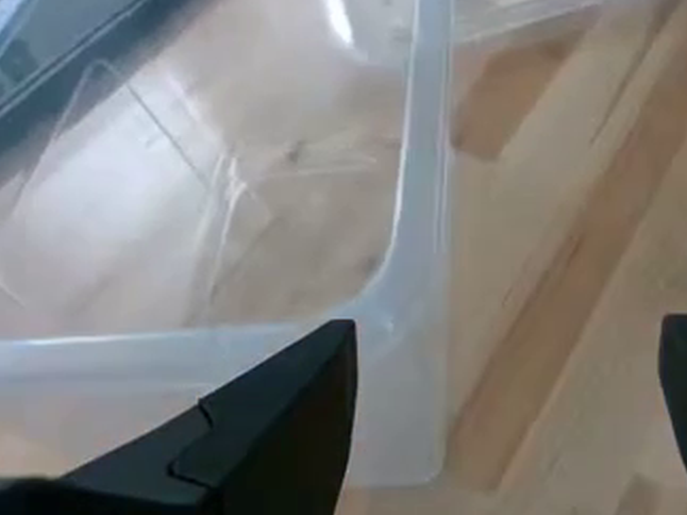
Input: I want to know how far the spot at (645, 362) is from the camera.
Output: It's about 29.0 centimetres away.
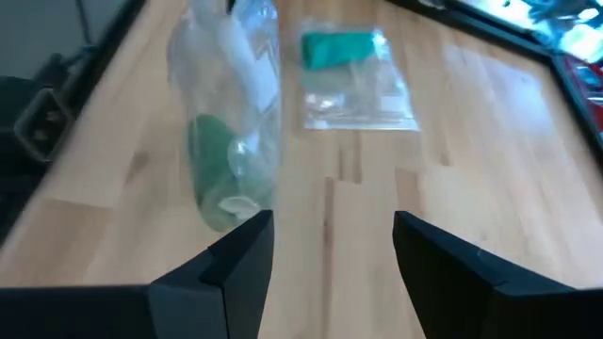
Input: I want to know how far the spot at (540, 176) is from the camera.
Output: It's about 44.5 centimetres away.
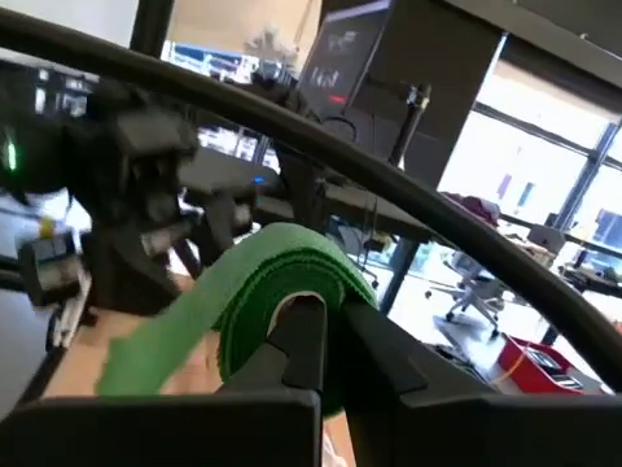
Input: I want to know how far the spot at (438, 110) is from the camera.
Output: It's about 354.6 centimetres away.
